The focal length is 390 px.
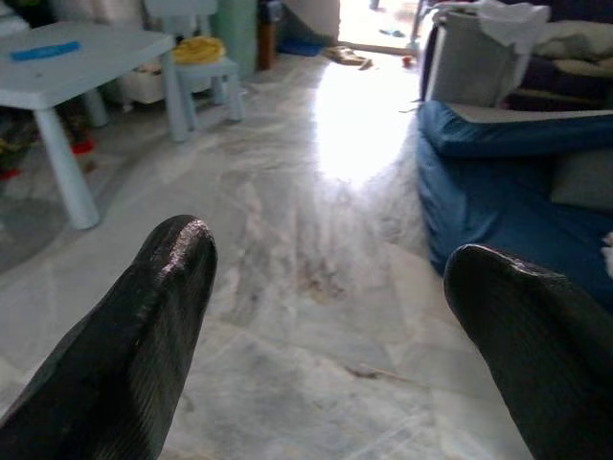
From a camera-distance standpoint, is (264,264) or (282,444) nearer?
(282,444)

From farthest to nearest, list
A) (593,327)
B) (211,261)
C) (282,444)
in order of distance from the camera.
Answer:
(282,444), (211,261), (593,327)

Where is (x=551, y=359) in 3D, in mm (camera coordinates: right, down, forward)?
(42, 23, 68)

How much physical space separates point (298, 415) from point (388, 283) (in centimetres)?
47.9

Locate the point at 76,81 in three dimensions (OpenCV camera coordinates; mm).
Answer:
(-658, -419, 1095)

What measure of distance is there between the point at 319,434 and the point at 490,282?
2.858ft

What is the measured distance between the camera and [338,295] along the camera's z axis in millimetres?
1126

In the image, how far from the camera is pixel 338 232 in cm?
133.9

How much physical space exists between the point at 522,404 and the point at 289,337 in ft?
3.179

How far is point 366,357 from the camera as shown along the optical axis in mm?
983

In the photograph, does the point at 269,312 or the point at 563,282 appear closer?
the point at 563,282

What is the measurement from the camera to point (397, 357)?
3.247 feet

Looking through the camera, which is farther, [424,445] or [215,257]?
[424,445]

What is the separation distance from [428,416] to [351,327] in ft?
0.918

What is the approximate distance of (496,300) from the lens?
0.084 m

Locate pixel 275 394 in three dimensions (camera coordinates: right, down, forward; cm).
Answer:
(-7.8, 38.0, 89.8)

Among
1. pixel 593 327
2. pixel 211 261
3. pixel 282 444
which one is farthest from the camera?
pixel 282 444

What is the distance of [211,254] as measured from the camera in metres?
0.097

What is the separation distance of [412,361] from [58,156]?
3.680ft

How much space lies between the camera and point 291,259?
1225 mm

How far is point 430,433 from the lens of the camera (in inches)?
33.88

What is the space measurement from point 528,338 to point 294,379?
0.921 m

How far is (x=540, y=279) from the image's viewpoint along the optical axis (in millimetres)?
75
